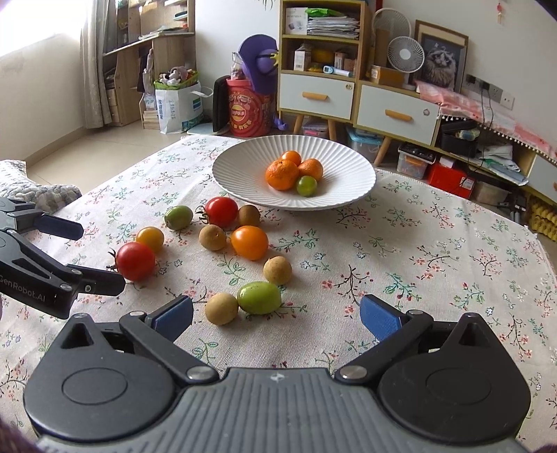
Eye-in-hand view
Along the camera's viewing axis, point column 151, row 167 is 42 centimetres out.
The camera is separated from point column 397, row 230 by 30 centimetres.
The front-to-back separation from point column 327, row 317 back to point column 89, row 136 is 150 centimetres.
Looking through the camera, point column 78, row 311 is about 19 centimetres away.
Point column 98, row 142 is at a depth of 155 centimetres.
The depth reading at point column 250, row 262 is 25 centimetres.
